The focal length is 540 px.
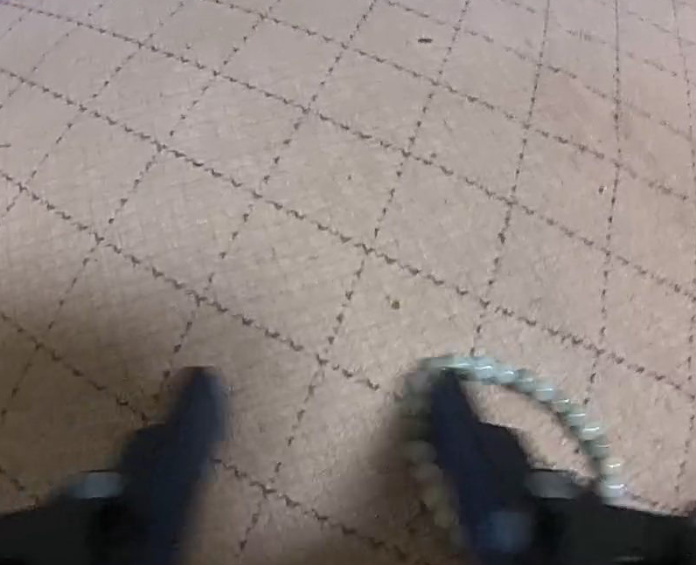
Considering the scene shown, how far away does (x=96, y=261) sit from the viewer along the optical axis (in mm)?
134

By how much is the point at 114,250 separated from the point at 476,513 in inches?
4.36

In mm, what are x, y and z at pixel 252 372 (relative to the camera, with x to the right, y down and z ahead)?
(-23, 21, 125)

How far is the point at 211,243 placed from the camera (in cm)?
13.9

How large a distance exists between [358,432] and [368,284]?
0.038 m

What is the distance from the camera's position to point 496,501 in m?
0.076

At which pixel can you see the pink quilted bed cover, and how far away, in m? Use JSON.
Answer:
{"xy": [333, 147], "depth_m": 0.156}

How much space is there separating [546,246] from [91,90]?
0.155 metres

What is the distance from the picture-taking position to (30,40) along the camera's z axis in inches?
6.73

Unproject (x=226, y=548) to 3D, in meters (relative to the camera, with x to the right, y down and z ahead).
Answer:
(-0.026, 0.060, 0.107)

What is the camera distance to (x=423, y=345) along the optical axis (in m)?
0.132

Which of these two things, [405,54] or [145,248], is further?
[405,54]

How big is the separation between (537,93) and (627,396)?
10.8 centimetres

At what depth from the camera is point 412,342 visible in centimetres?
13.2

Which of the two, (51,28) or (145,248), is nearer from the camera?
(145,248)

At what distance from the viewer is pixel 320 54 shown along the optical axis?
17.4 centimetres

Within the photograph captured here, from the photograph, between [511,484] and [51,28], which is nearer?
[511,484]

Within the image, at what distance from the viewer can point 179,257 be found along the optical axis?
136 mm

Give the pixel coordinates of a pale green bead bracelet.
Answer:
[566, 411]
